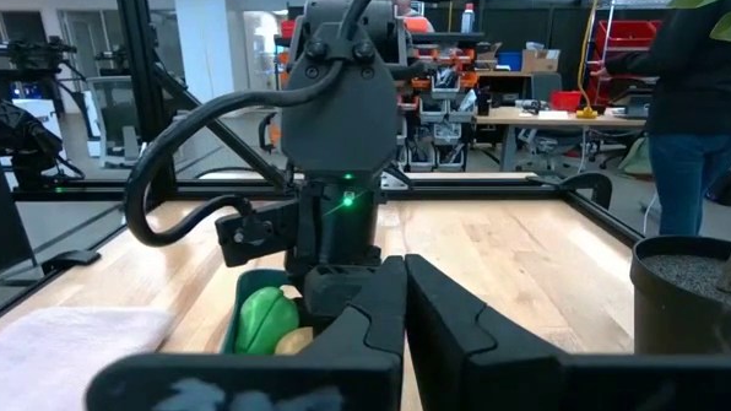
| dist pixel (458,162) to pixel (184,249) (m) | 1.919 |
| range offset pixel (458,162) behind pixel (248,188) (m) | 1.541 |
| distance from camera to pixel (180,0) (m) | 4.316 |
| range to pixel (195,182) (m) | 0.746 |
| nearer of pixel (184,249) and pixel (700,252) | pixel (700,252) |
